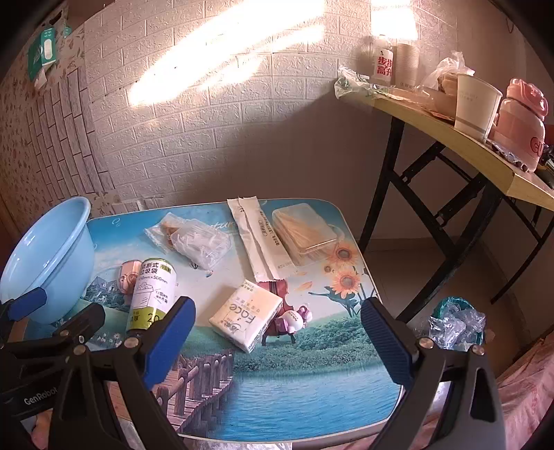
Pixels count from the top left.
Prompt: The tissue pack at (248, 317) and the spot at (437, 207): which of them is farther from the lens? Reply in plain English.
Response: The spot at (437, 207), it's more distant.

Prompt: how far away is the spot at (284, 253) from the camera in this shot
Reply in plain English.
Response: The spot at (284, 253) sits about 276 millimeters away.

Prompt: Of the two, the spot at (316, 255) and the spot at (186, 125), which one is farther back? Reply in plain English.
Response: The spot at (186, 125) sits farther back.

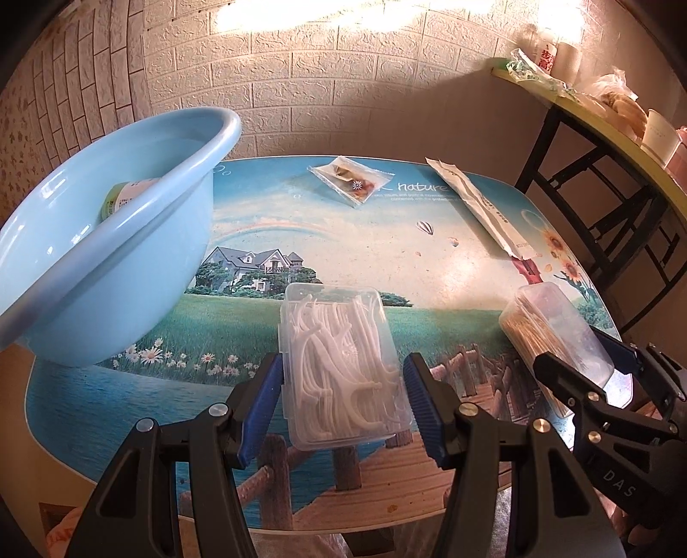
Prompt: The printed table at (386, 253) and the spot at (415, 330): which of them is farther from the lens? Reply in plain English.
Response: The printed table at (386, 253), it's more distant.

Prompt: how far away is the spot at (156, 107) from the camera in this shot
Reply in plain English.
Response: The spot at (156, 107) sits about 445 millimeters away.

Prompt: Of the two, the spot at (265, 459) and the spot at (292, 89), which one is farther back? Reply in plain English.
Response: The spot at (292, 89) sits farther back.

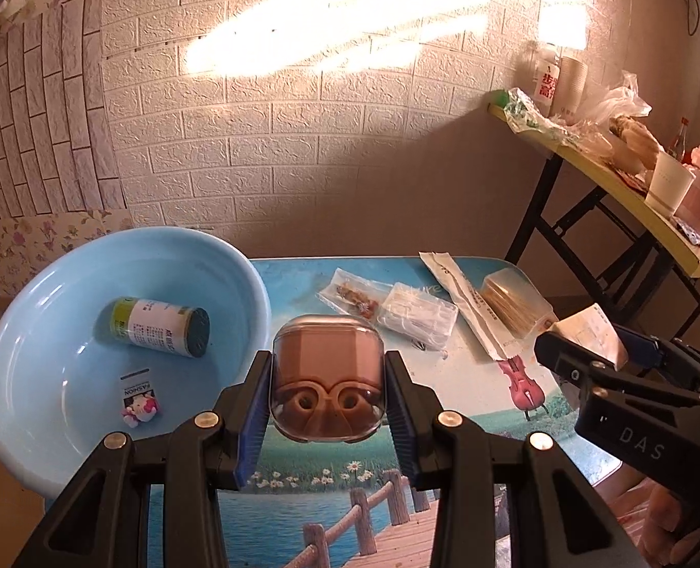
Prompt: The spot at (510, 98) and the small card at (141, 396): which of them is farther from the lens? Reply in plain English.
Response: The spot at (510, 98), it's more distant.

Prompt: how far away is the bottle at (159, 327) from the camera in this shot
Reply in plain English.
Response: The bottle at (159, 327) sits about 238 millimeters away.

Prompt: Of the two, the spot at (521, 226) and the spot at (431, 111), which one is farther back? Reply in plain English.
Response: The spot at (521, 226) sits farther back.

